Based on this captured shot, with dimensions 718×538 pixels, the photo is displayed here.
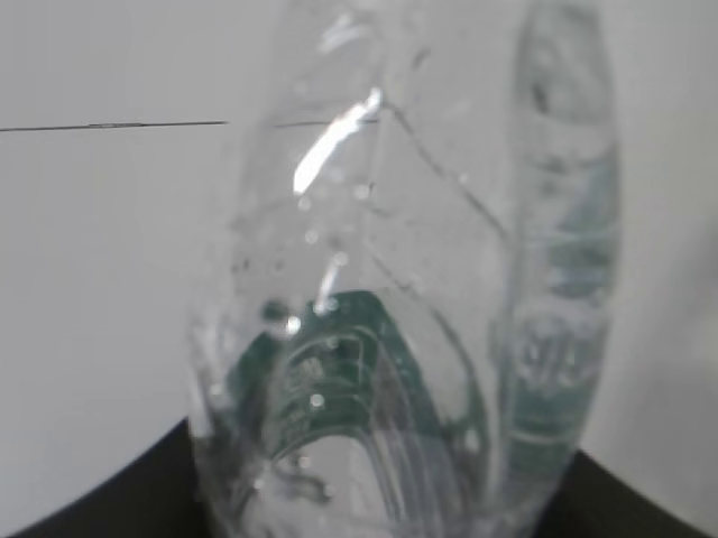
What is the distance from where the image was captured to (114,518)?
0.067 m

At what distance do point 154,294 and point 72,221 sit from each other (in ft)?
0.290

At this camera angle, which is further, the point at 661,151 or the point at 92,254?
the point at 92,254

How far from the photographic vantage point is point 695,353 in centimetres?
16.4

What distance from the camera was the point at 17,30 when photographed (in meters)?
0.471

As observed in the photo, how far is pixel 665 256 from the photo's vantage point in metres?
0.175

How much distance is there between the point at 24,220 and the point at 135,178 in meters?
0.087

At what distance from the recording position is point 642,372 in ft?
0.616

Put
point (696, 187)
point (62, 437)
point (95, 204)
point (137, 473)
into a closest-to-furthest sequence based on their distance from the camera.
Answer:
point (137, 473) < point (696, 187) < point (62, 437) < point (95, 204)

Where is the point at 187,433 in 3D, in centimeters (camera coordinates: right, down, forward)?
(-2.8, 3.0, 9.1)

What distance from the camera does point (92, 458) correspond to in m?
0.384

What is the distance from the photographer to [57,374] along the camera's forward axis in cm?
39.8

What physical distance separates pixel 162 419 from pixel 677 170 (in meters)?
0.360

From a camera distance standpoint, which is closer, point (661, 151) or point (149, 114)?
point (661, 151)

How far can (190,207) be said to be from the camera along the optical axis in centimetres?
44.7

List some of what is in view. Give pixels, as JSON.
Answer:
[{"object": "bottle", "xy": [404, 315]}]

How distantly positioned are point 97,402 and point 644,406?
13.97 inches

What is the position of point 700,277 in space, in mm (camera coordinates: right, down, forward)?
(99, 8, 161)
